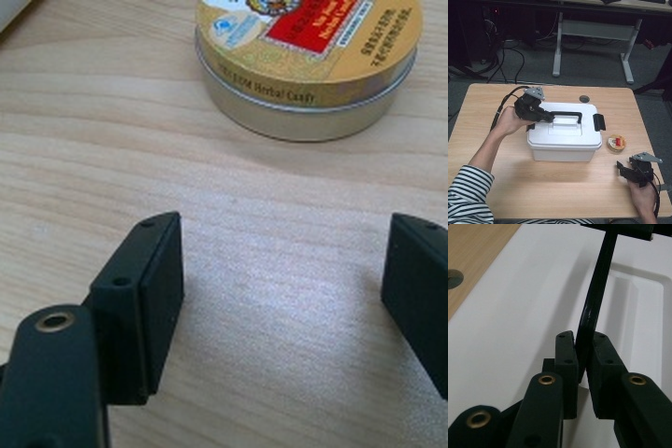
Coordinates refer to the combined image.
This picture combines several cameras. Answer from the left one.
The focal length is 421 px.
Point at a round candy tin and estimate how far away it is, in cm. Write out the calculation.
Location: (308, 58)
Edges: (204, 71), (410, 71)
Size in pixels = 410 − 204 = 206 px
Physical size ≈ 6.2 cm
Depth = focal length × physical size ÷ size in pixels = 421 × 6.2 ÷ 206 = 12.7 cm
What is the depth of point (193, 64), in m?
0.151
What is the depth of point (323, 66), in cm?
11.6
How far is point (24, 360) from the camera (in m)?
0.053
